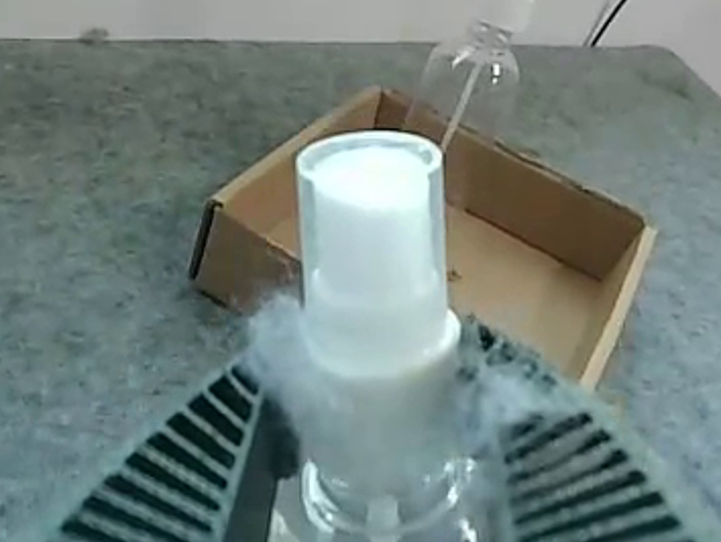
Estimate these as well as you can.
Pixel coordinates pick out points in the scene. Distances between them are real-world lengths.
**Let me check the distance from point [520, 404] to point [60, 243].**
Approximately 27.0 cm

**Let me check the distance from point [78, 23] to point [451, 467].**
Approximately 41.2 cm

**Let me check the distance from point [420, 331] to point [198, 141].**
Approximately 32.4 cm

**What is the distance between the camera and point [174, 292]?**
Approximately 34.3 cm

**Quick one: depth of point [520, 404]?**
Approximately 11.0 cm

